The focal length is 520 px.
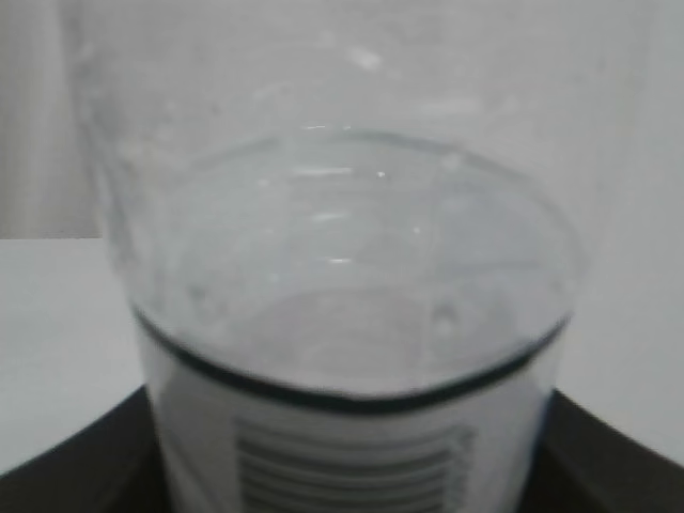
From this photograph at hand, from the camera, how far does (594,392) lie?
426 millimetres

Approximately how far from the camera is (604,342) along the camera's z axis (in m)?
0.421

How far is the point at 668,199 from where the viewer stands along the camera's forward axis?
392 millimetres

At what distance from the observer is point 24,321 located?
23.94 inches

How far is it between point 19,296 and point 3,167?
233 mm

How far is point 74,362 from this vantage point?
555mm

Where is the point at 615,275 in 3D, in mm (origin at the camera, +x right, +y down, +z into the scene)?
(213, 30, 415)

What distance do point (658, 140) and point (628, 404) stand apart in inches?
7.94

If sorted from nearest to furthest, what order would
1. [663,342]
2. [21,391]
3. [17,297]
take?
[663,342] → [21,391] → [17,297]

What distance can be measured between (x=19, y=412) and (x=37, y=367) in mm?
58

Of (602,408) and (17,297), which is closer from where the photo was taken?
(602,408)

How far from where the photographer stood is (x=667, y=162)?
1.272 ft

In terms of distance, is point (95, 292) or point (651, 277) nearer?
point (651, 277)

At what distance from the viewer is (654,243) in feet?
1.303

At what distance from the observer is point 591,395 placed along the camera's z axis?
427mm

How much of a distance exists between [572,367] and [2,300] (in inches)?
25.06

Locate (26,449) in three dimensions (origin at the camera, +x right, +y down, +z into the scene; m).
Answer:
(-0.280, 0.187, 0.465)
